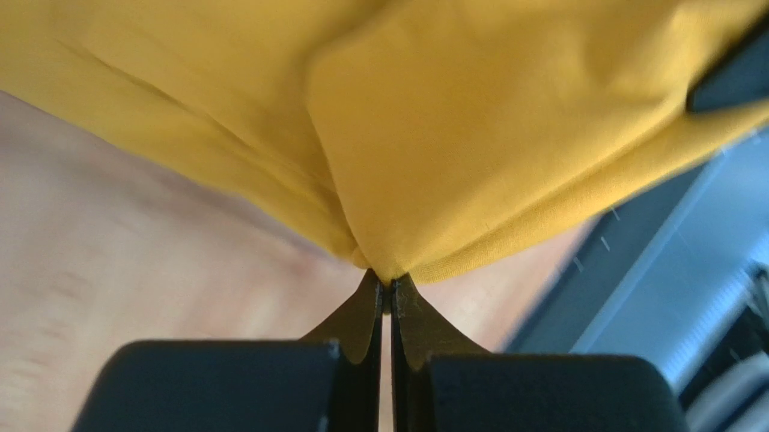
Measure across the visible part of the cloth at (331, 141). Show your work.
Physical size ≈ 28.8 cm
Endpoints: (107, 141), (730, 141)
Size in pixels = 730 - 107 = 623 px
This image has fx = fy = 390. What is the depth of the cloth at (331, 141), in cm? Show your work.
Depth = focal length * physical size / size in pixels = 390 * 28.8 / 623 = 18.0 cm
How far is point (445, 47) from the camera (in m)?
0.197
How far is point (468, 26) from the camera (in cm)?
19.6
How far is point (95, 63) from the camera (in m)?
0.179
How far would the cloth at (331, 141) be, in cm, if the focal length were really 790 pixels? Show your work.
Depth = focal length * physical size / size in pixels = 790 * 28.8 / 623 = 36.5 cm
